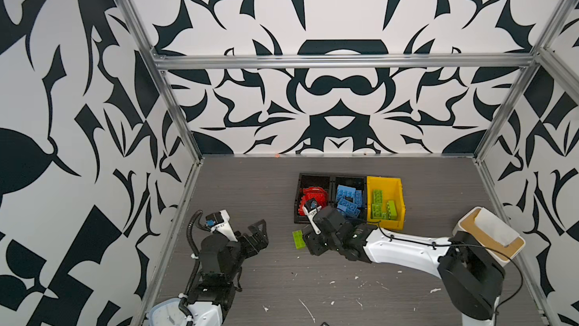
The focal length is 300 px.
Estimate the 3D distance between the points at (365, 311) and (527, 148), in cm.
75.9
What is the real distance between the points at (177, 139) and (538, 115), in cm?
127.2
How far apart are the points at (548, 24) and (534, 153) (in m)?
0.383
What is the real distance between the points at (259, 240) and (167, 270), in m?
0.410
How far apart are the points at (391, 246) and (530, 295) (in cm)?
59.2
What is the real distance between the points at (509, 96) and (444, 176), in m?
0.364
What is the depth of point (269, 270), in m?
0.921
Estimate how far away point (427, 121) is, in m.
1.173
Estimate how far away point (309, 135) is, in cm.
120.6
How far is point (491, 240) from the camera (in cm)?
94.4
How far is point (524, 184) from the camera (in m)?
1.016
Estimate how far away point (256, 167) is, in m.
1.245
